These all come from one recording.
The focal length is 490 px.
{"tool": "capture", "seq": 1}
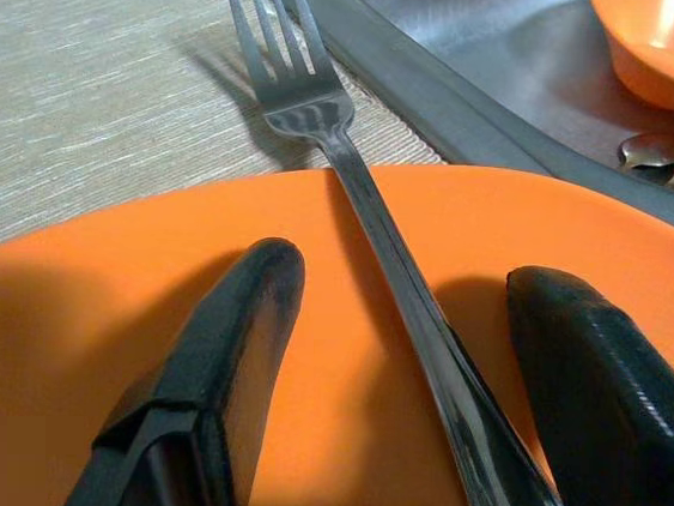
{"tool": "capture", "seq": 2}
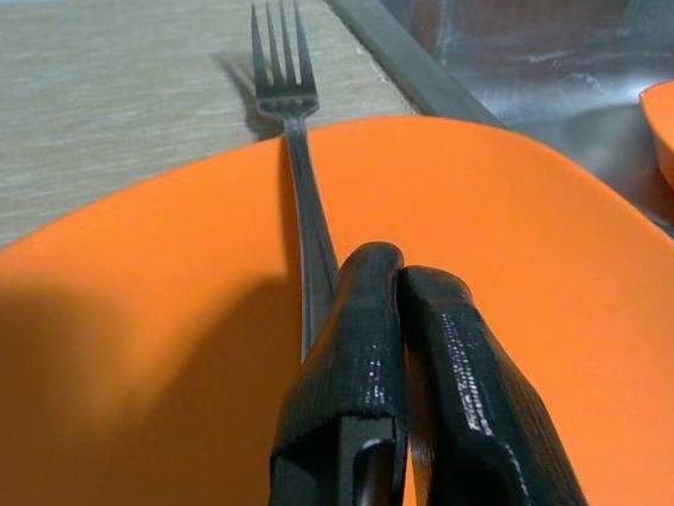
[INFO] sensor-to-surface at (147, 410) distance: 11.3 centimetres
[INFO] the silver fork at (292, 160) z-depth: 16.7 centimetres
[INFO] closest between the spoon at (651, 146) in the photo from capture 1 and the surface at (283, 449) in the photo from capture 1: The surface at (283, 449) in the photo from capture 1
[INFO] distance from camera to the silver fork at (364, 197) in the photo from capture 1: 11.9 centimetres
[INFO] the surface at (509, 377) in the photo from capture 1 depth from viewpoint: 9.7 centimetres
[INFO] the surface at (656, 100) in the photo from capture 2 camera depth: 44.6 centimetres
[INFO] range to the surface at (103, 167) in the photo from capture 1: 15.0 centimetres
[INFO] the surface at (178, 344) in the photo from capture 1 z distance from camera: 7.1 centimetres
